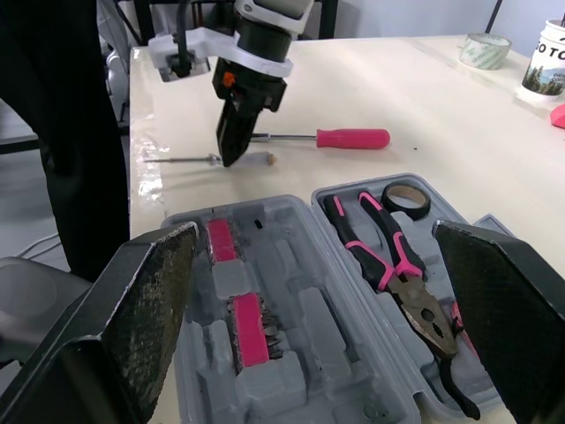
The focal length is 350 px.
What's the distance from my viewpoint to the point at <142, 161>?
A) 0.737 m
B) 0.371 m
B
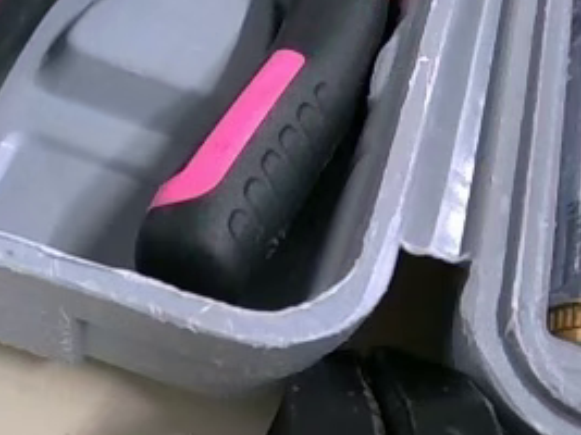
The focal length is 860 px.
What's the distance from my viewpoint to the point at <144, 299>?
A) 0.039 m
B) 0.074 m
B
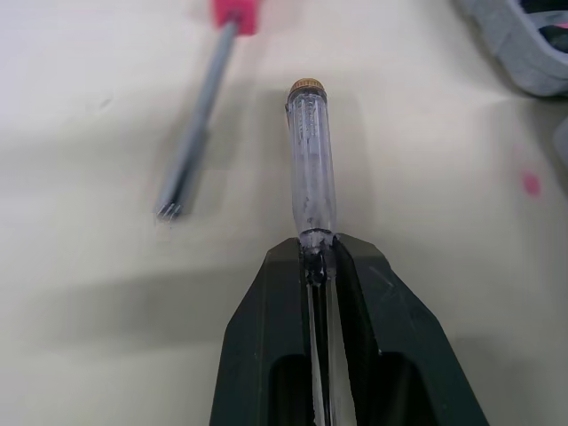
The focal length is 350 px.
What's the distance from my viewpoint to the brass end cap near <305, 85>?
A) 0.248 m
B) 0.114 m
B
